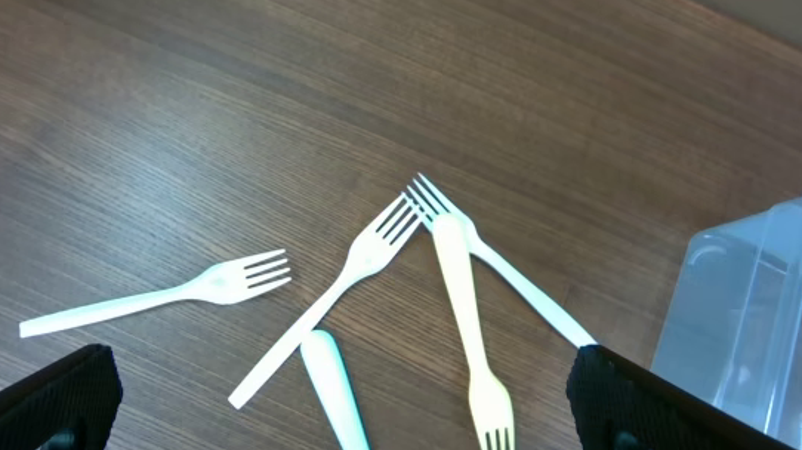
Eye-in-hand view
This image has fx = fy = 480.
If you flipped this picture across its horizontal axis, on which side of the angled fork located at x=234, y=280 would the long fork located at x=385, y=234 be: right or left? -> right
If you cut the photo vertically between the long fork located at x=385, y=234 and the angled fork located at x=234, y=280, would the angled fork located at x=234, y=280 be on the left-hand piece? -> yes
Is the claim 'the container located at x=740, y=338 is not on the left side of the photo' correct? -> yes
